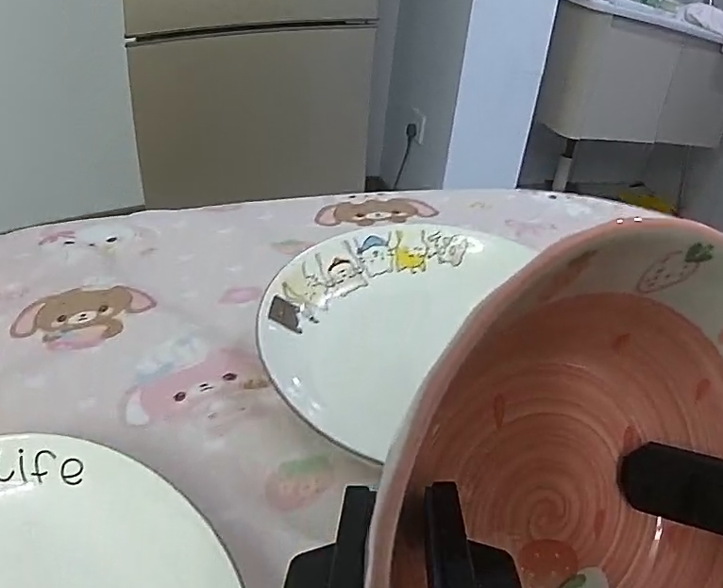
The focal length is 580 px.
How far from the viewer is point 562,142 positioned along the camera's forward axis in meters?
2.059

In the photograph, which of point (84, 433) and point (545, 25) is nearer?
point (84, 433)

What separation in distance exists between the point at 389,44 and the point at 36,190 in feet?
3.896

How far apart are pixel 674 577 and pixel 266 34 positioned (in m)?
1.172

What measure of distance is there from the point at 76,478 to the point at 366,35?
1135 millimetres

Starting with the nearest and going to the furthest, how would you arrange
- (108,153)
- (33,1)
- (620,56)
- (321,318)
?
(321,318)
(33,1)
(620,56)
(108,153)

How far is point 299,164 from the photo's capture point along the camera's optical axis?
1306 mm

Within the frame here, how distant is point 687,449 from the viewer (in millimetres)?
132

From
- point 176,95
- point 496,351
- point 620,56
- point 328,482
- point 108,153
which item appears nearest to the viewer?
point 496,351

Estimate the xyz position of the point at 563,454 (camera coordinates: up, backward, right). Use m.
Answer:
(-0.041, -0.138, 0.052)

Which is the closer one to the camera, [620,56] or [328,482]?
[328,482]

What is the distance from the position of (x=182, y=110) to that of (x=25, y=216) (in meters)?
0.873

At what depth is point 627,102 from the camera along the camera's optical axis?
153.0 cm

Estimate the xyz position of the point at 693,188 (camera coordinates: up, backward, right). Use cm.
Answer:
(45.9, -205.3, 133.1)

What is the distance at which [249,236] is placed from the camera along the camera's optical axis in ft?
1.379

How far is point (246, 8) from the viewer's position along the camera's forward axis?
1049 mm

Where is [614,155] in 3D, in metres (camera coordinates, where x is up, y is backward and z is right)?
(0.590, -2.179, 1.027)

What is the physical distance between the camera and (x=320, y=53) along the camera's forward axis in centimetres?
115.3

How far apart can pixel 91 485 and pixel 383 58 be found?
1740 millimetres

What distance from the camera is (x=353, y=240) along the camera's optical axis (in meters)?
0.375

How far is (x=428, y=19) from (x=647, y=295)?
1.564 meters

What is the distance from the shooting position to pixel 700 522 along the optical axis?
115 mm
